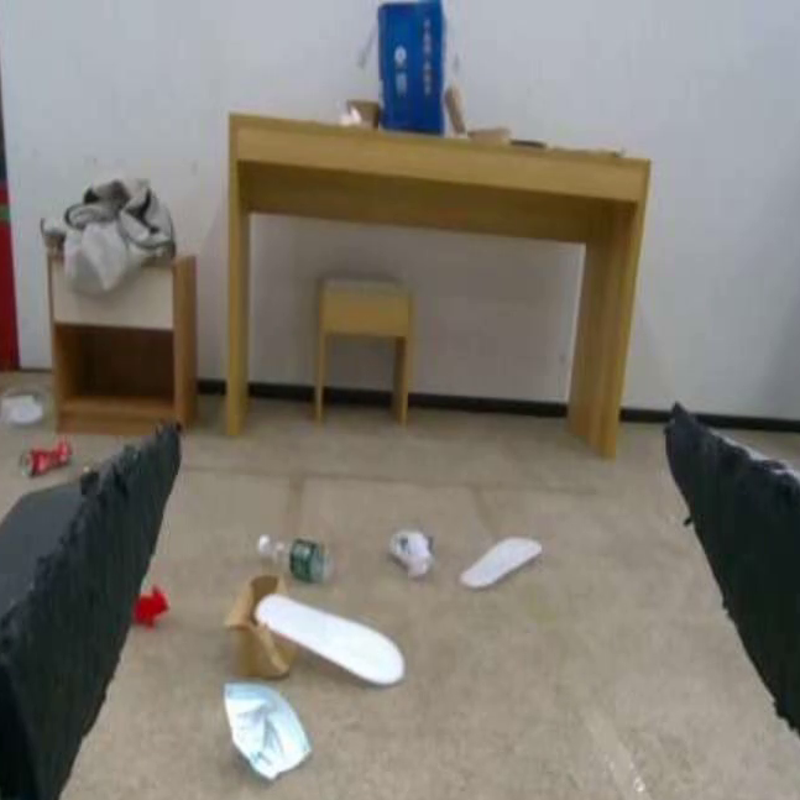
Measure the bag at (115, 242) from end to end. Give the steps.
Physical size ≈ 27.8 cm
Edges: (86, 192), (133, 273)
Apparent size = √((133 - 86)² + (273 - 192)²) = 94 px
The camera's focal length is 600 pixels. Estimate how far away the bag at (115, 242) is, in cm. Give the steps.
Depth = focal length × physical size / apparent size = 600 × 27.8 / 94 = 177.4 cm
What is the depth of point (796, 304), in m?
2.56
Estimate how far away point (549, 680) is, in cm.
107.6
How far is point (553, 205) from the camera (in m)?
2.29
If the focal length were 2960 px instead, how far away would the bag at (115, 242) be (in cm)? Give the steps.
Depth = focal length × physical size / apparent size = 2960 × 27.8 / 94 = 875.4 cm
